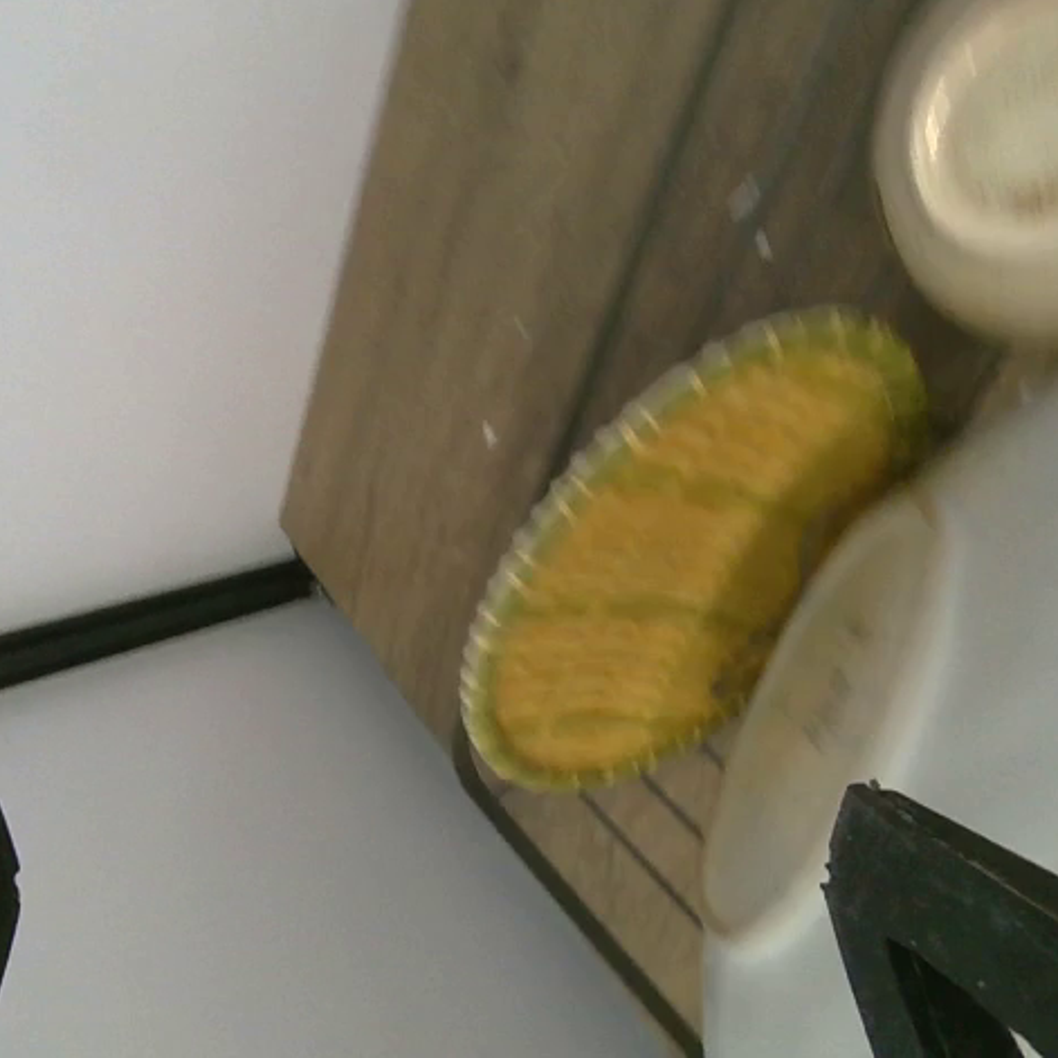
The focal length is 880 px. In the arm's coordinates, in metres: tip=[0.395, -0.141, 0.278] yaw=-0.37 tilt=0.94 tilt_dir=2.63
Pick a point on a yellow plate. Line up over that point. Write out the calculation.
Yellow plate: at (677, 551)
Where the gripper would land: (1032, 539)
Error right in the picture ≈ -0.098 m
Error up in the picture ≈ -0.033 m
Picture right, in the arm's axes = (cos(yaw), sin(yaw)) = (cos(-0.37), sin(-0.37)) = (0.932, -0.362)
Picture up, in the arm's axes = (-sin(yaw), cos(yaw)) = (0.362, 0.932)
Move = error right × picture right + error up × picture up = -0.098 × (0.932, -0.362) + (-0.033) × (0.362, 0.932) = (-0.103, 0.005) m
New position = tip + move = (0.395, -0.141) + (-0.103, 0.005) = (0.292, -0.136) m
Distance to move = √((-0.103)² + 0.005²) = 0.103 m
Lined up before the move (within 0.02 m)? 0.103 ≥ 0.02, so no
